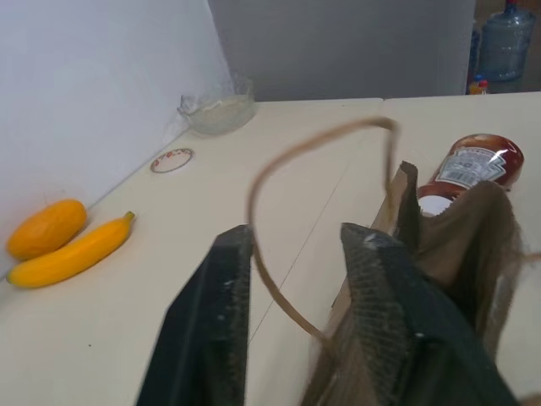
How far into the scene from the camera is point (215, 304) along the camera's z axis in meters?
0.06

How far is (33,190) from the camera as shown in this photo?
51.2 cm

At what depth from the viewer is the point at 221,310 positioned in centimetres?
6.3

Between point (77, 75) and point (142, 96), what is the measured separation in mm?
128

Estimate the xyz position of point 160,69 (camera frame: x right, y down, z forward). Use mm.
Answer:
(-223, -280, 679)

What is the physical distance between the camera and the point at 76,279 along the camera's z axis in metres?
0.44

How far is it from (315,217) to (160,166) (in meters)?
0.38

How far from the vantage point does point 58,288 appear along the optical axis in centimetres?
43.9

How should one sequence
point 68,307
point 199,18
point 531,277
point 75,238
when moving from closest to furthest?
point 531,277
point 68,307
point 75,238
point 199,18

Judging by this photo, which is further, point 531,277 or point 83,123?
point 83,123

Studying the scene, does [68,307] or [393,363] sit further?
[68,307]

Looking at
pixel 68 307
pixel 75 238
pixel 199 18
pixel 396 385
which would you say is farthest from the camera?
pixel 199 18

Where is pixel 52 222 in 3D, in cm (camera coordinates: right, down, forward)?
(-32.4, 2.4, 49.6)

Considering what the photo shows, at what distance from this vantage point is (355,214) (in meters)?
0.39

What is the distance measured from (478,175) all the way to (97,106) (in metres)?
0.59

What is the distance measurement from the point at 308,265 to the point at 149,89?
519 mm

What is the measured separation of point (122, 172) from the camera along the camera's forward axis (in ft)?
2.12

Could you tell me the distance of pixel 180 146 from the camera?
699 millimetres

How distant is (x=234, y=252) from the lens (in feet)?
0.26

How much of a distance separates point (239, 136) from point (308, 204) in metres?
0.29

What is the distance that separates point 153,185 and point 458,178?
48.0cm

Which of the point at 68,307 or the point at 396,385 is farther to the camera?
the point at 68,307

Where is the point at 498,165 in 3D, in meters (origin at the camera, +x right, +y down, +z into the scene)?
(0.226, -0.041, 0.326)
